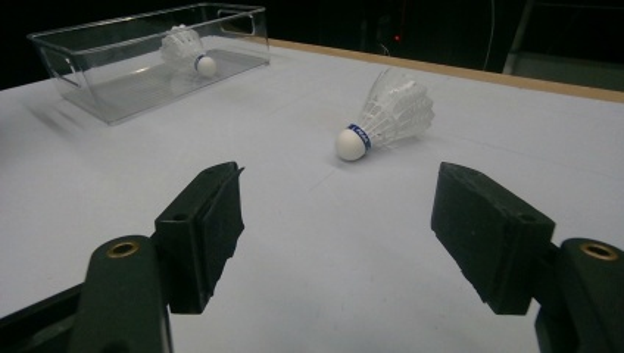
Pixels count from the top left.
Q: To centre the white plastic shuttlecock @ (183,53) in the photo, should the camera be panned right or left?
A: left
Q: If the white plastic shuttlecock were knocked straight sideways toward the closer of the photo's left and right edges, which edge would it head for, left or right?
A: left
